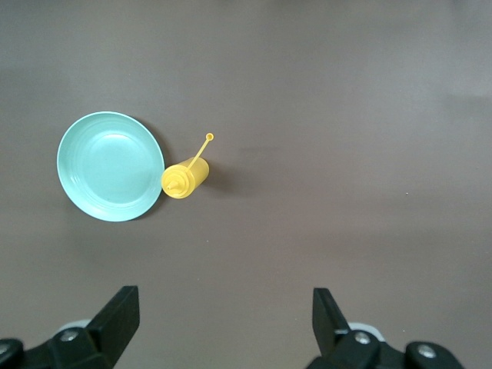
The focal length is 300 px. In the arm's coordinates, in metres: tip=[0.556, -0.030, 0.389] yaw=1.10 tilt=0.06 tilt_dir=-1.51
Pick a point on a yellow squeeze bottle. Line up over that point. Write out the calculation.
Yellow squeeze bottle: pixel (180, 180)
Going straight down, the gripper lands at: (251, 186)
Offset right in the picture ≈ -0.091 m
Offset up in the picture ≈ 0.032 m
Picture right, in the arm's axes = (cos(yaw), sin(yaw)) = (cos(1.10), sin(1.10)) = (0.454, 0.891)
Picture up, in the arm's axes = (-sin(yaw), cos(yaw)) = (-0.891, 0.454)
Move = offset right · picture right + offset up · picture up = -0.091 · (0.454, 0.891) + 0.032 · (-0.891, 0.454) = (-0.070, -0.067) m
Target = tip + move = (0.556, -0.030) + (-0.070, -0.067) = (0.486, -0.097) m
Distance to move = √((-0.070)² + (-0.067)²) = 0.097 m
Lined up already (within 0.02 m)? 0.097 ≥ 0.02, so no
